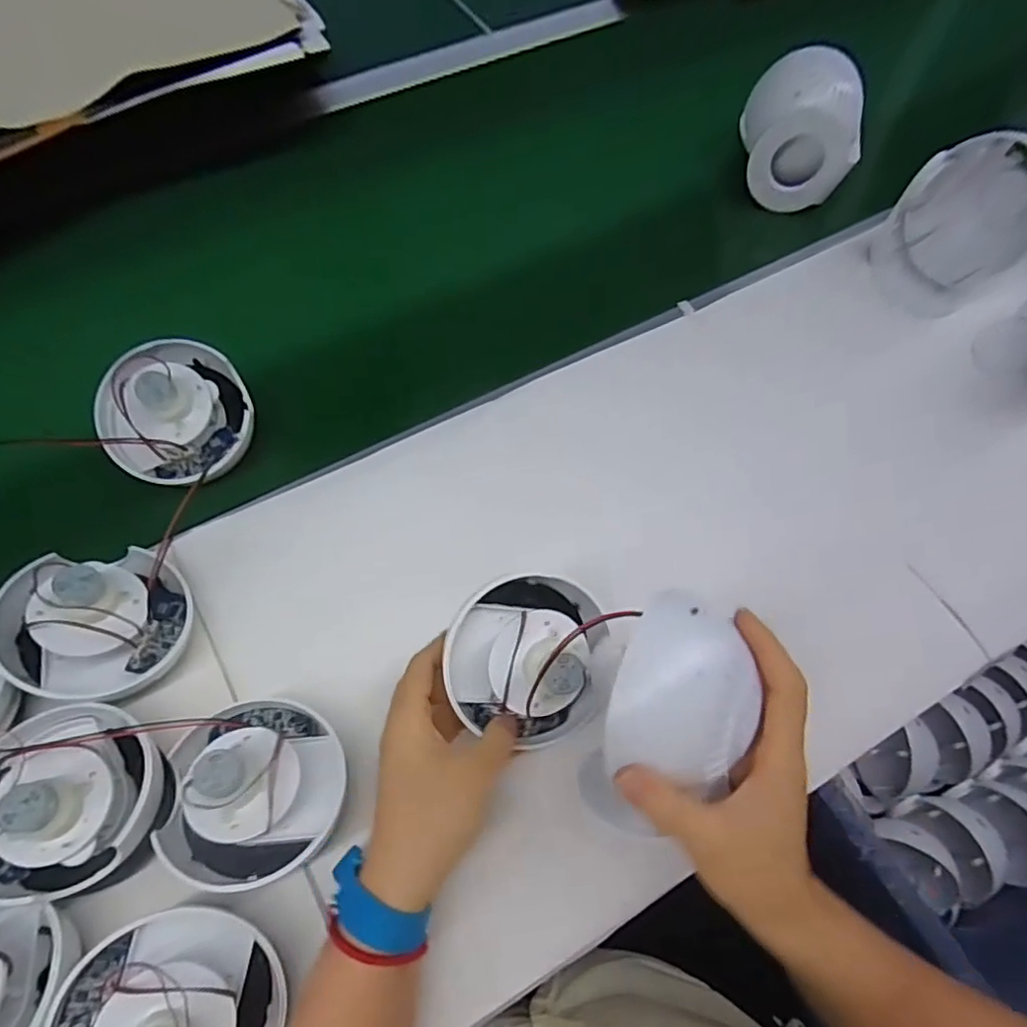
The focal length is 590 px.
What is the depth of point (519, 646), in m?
0.336
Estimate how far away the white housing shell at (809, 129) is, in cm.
57.3
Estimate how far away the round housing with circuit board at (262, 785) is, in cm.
33.7
